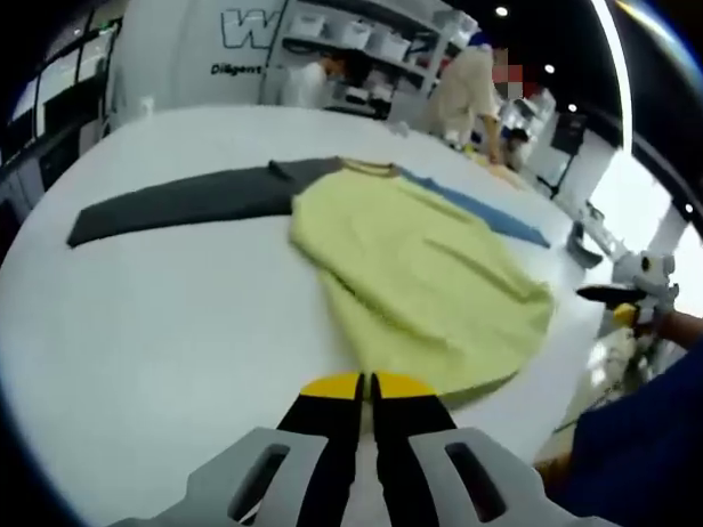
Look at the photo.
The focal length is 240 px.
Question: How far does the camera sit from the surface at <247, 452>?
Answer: 4.6 centimeters

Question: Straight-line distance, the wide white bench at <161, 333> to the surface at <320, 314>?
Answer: 13.0 centimeters

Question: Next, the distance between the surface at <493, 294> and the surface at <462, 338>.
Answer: 10.5 centimeters

